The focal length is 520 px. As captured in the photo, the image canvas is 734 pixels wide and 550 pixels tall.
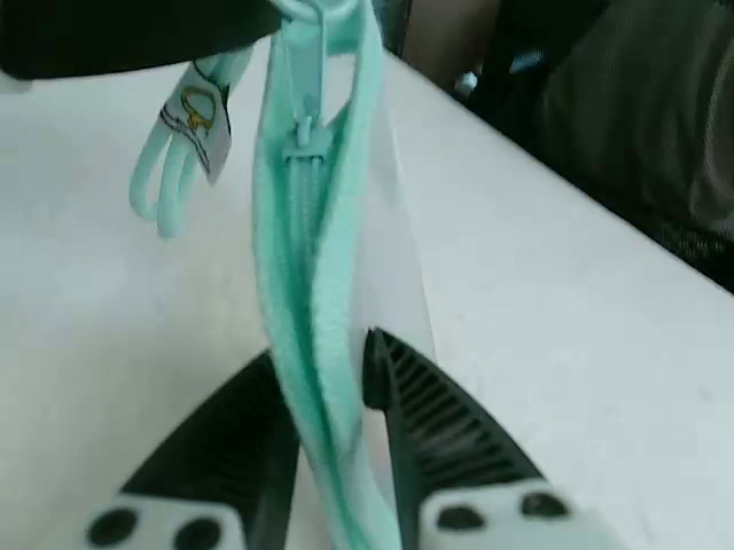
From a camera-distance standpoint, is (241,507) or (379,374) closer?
(241,507)

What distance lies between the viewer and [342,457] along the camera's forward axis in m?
0.121

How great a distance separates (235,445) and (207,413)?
0.038ft

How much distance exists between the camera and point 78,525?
7.3 cm

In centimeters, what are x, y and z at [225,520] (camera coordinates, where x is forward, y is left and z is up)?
(7.7, 2.3, -3.6)

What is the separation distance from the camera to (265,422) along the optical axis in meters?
0.101

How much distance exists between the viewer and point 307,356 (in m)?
0.114

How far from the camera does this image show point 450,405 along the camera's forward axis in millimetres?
108

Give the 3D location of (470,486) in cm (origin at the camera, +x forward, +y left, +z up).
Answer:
(8.6, -1.5, -3.5)

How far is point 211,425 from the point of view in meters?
0.099

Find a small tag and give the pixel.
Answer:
(211,136)

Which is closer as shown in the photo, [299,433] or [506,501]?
[506,501]

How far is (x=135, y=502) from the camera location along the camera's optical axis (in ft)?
0.254

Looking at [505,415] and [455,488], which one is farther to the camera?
[505,415]

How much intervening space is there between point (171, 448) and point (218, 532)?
2.2 centimetres

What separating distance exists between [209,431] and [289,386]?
0.064ft

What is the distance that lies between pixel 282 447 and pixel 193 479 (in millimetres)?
20

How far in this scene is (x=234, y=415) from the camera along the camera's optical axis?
102 millimetres
